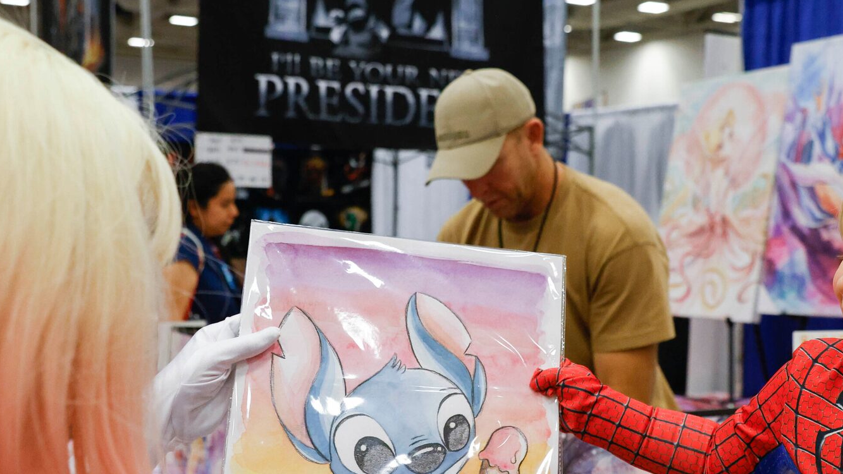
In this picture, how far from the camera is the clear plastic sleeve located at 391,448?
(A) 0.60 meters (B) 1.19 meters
B
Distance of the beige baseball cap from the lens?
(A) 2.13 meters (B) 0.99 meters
A
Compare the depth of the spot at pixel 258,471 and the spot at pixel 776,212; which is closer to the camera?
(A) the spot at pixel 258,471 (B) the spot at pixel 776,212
A
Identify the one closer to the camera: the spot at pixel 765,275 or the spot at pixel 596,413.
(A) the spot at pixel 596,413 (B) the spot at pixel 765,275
A
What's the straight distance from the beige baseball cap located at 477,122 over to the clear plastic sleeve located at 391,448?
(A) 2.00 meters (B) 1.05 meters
B
